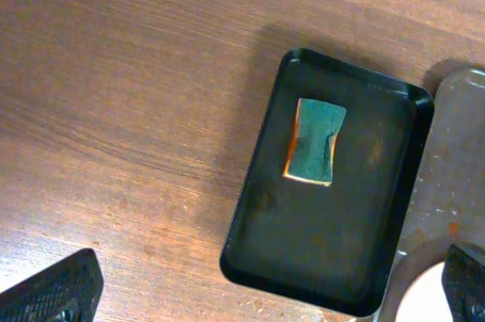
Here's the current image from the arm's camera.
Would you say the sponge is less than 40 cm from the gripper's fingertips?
yes
